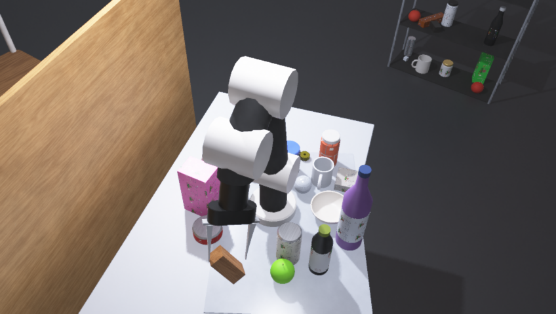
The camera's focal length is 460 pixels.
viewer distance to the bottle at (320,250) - 1.16 meters.
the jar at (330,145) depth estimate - 1.44 meters.
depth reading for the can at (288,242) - 1.18 meters.
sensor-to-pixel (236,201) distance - 1.01 meters.
